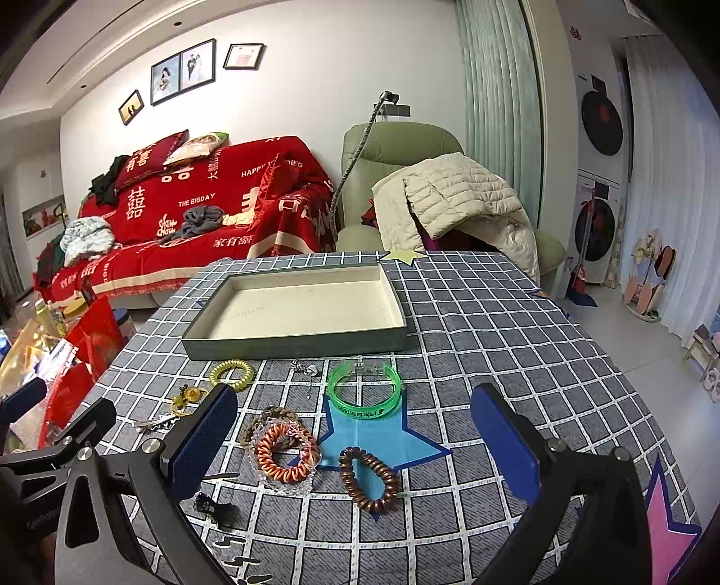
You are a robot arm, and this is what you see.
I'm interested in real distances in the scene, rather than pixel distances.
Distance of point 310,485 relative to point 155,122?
Around 270.7 cm
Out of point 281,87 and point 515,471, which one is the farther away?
Point 281,87
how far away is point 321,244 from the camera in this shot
Around 112.8 cm
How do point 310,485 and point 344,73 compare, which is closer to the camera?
Point 310,485
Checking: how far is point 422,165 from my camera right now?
Around 90.5 cm
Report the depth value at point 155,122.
Around 149.5 cm
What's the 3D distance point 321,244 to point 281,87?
Around 140.9 cm
